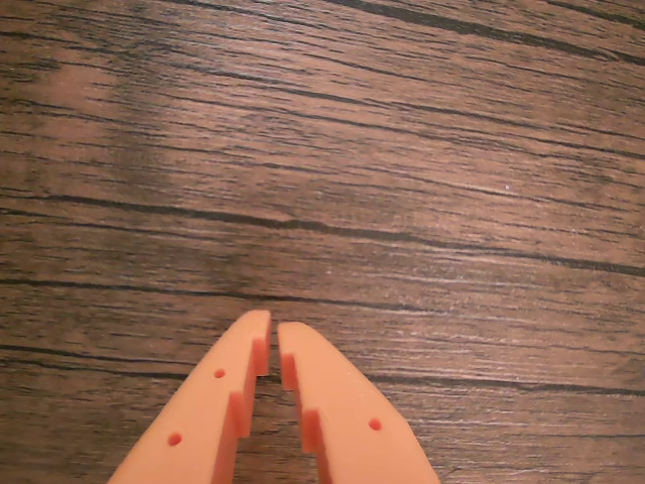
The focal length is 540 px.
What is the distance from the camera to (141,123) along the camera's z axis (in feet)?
0.29

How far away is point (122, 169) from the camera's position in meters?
0.09

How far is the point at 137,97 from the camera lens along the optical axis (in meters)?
0.09
